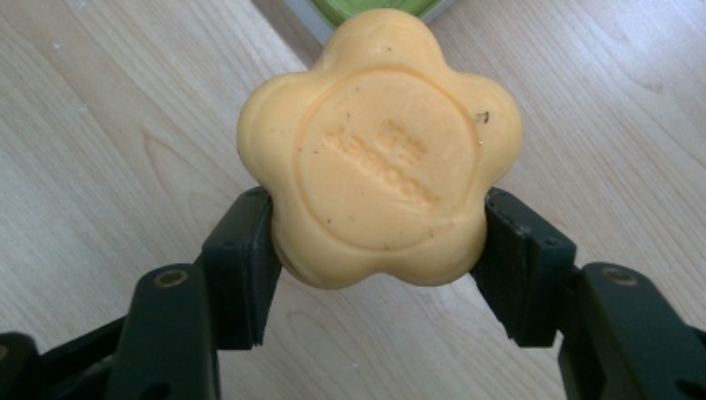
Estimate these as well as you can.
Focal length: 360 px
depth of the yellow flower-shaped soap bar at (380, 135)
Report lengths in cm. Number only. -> 7.0
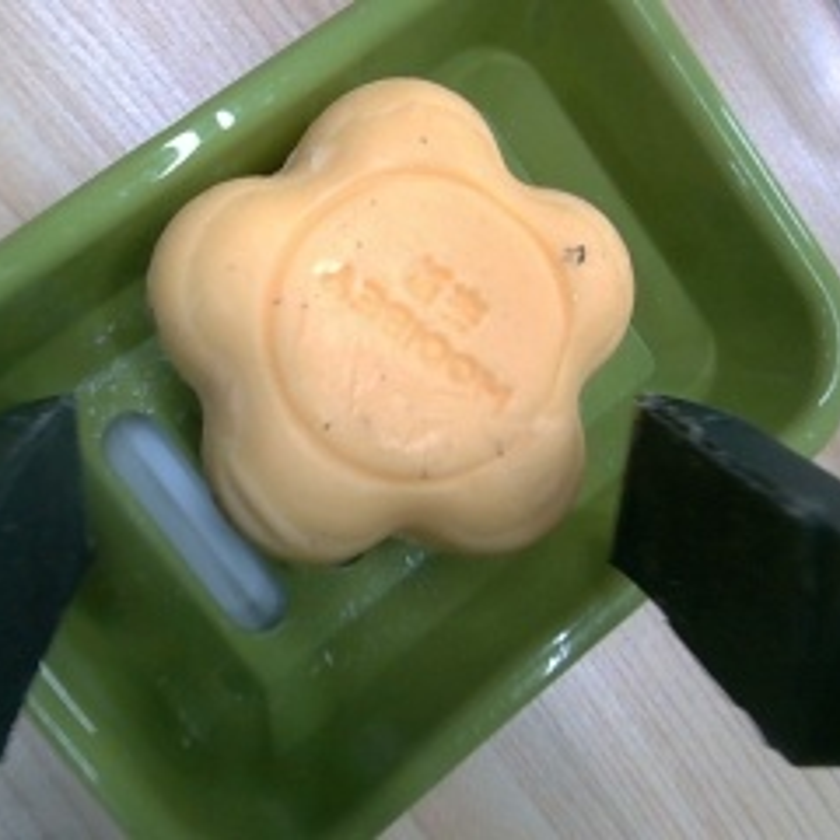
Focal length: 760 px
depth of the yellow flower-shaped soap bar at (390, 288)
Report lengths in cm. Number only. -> 7.6
